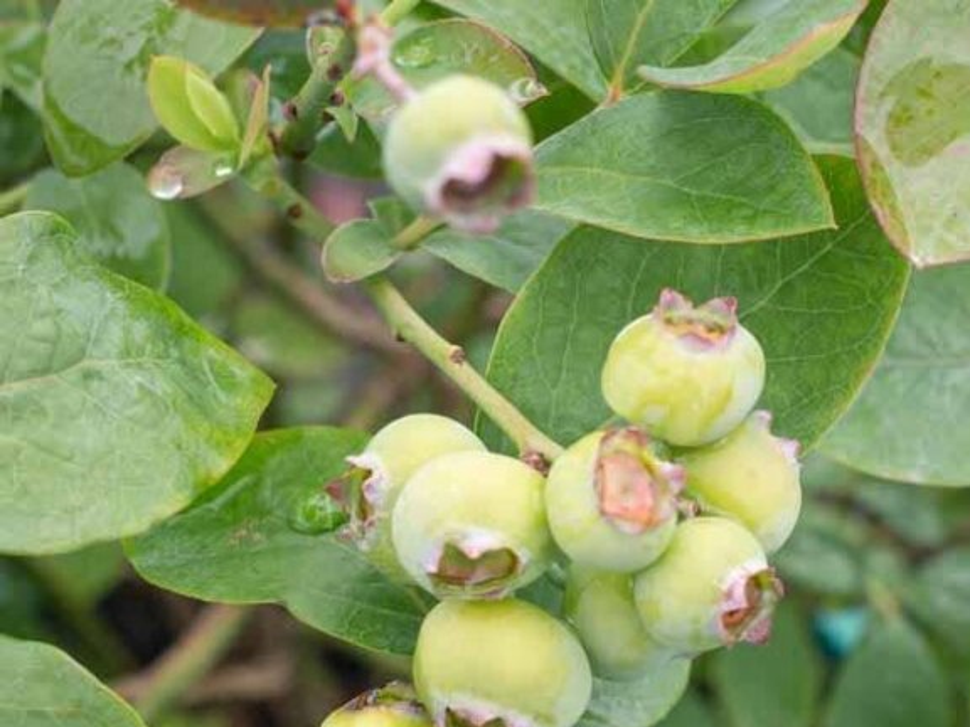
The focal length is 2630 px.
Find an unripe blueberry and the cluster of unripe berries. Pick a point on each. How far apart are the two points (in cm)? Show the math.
Unripe blueberry: pixel (500, 673), depth ≈ 19.0 cm
Cluster of unripe berries: pixel (502, 534), depth ≈ 18.6 cm
Difference in the image plane ≈ 1.0 cm
Depth difference = 19.0 − 18.6 = 0.4 cm
Straight-line distance = √(difference in the image plane² + depth difference²) = √(1.0² + 0.4²) = 1.1 cm
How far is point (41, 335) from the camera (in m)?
0.206
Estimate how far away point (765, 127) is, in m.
0.210
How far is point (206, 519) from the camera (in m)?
0.217
